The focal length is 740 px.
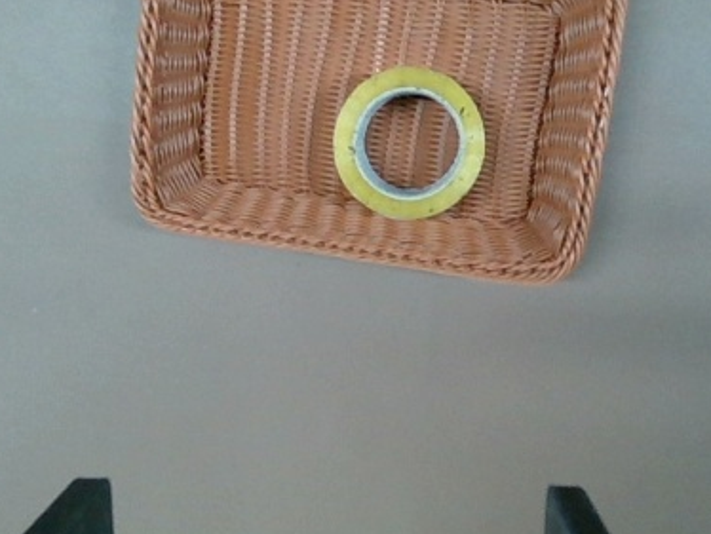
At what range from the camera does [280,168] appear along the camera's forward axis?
61.0 cm

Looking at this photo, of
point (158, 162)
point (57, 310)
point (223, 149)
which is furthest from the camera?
point (57, 310)

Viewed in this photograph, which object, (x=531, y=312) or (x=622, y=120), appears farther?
(x=531, y=312)

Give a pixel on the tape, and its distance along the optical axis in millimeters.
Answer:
(411, 208), 582 millimeters

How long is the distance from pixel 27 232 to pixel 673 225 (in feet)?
1.782

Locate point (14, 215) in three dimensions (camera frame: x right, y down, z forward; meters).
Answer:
(-0.292, -0.044, 0.636)

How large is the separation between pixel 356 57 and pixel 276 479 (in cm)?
37.3

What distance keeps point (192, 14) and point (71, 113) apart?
0.136 meters

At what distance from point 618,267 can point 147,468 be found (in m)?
0.450

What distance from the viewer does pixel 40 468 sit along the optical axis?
0.682m

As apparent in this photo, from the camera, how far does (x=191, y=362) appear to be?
650mm

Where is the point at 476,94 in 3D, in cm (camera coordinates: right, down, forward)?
(9.7, -13.8, 58.3)

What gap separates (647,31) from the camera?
0.563 metres

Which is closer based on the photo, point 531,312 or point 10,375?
point 531,312

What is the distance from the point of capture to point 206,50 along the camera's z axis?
1.938ft

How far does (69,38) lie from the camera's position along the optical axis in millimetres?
602

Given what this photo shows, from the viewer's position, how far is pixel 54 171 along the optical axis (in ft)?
2.052

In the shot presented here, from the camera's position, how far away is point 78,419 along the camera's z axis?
2.195 feet
